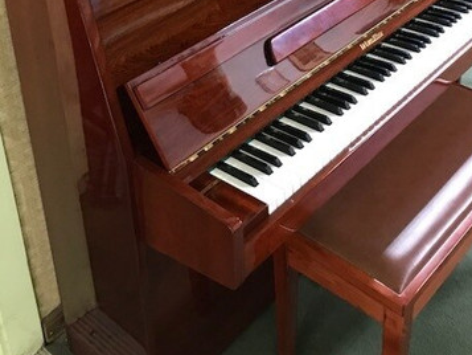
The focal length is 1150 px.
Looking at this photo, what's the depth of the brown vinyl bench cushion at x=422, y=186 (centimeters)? 302
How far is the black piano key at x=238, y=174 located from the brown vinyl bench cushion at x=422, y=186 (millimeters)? 608
